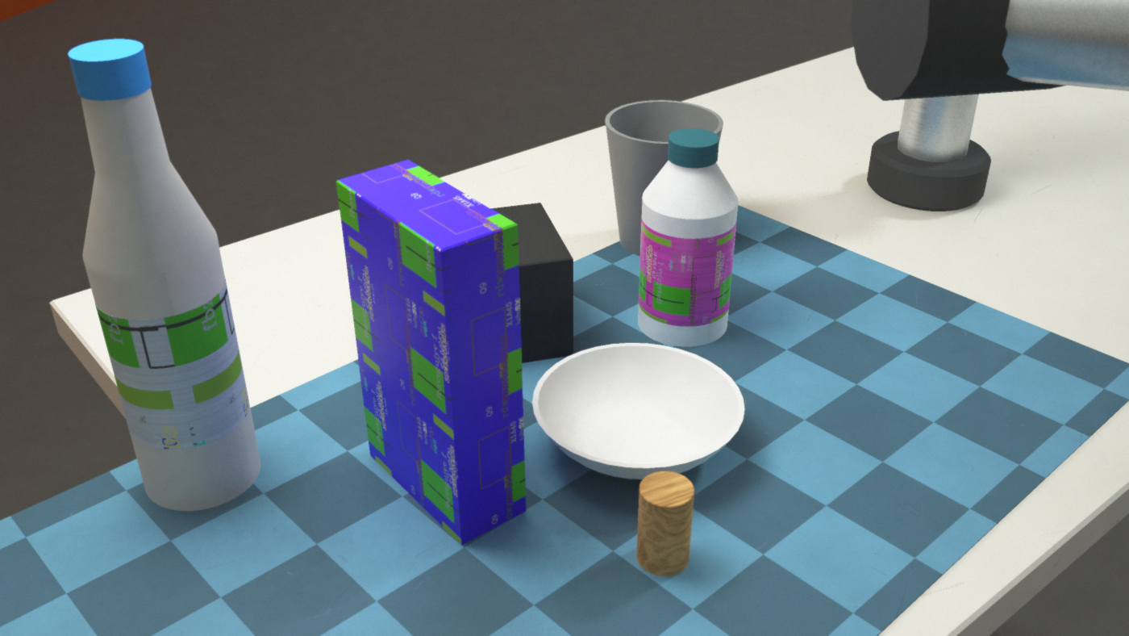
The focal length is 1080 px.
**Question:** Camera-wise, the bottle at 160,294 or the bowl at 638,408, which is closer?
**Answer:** The bottle

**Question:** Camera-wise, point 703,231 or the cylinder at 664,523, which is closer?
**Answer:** The cylinder at 664,523

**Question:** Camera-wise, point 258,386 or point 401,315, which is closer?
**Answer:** Point 401,315

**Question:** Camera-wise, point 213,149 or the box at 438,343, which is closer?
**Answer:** The box at 438,343

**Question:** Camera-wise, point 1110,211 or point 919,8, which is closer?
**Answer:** Point 919,8

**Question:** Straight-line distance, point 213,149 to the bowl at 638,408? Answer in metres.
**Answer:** 2.656 m

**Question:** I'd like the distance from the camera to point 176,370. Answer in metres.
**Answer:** 0.510 m

